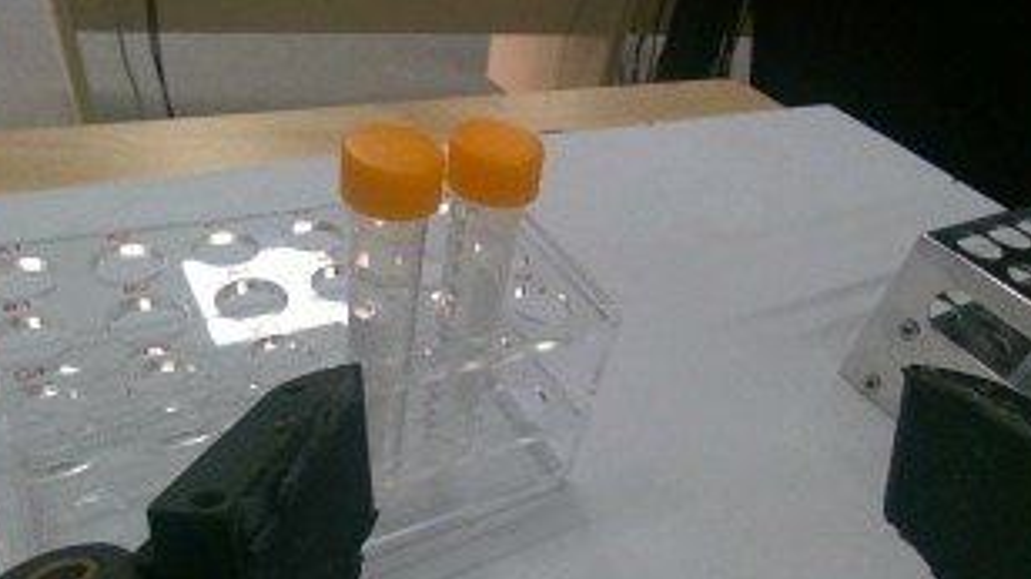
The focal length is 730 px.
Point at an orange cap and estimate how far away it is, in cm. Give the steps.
Location: (389, 158)
Edge pixels: (343, 172), (440, 172)
Apparent size = 440 - 343 = 97 px
Real size ≈ 1.9 cm
Depth = focal length * real size / apparent size = 730 * 1.9 / 97 = 14.3 cm
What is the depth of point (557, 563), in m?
0.23
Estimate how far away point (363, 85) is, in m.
2.07
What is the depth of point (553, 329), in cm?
19.9
